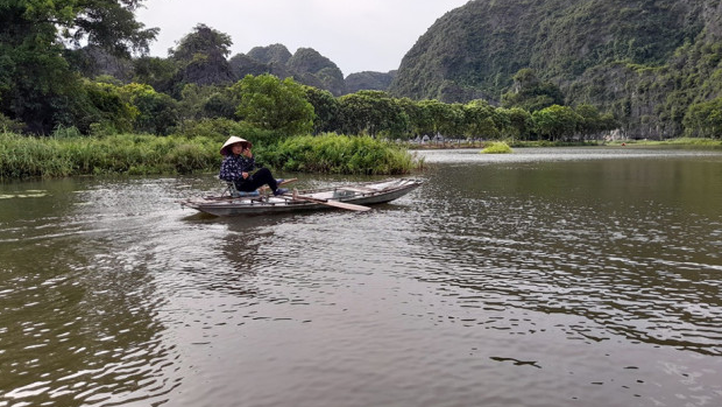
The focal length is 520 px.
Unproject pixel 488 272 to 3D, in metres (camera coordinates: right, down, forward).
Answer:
(2.31, 1.25, 9.42)

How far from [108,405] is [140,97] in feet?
220

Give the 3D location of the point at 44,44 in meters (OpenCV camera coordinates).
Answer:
(-22.32, -11.18, 36.04)

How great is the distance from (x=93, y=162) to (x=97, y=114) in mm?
12999

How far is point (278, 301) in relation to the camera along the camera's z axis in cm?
780

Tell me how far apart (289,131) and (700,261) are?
3803cm

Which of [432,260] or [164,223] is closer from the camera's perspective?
[432,260]

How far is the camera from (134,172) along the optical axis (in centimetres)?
3164

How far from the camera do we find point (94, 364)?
570 cm

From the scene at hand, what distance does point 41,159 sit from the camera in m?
28.9

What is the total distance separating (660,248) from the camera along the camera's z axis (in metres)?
11.2

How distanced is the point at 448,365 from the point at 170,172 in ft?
101

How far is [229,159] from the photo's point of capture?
15.7 m

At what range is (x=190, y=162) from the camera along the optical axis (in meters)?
34.0

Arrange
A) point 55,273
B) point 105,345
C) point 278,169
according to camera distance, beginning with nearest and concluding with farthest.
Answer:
point 105,345
point 55,273
point 278,169

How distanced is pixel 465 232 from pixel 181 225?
772 cm

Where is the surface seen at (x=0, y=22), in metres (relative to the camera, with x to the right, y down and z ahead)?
(-26.62, -13.33, 37.65)

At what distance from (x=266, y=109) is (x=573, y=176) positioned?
24789 millimetres

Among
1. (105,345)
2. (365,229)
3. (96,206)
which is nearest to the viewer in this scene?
(105,345)

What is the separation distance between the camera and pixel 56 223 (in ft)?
47.0

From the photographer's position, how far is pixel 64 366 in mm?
5641

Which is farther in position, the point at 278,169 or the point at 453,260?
the point at 278,169

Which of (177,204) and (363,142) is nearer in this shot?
(177,204)
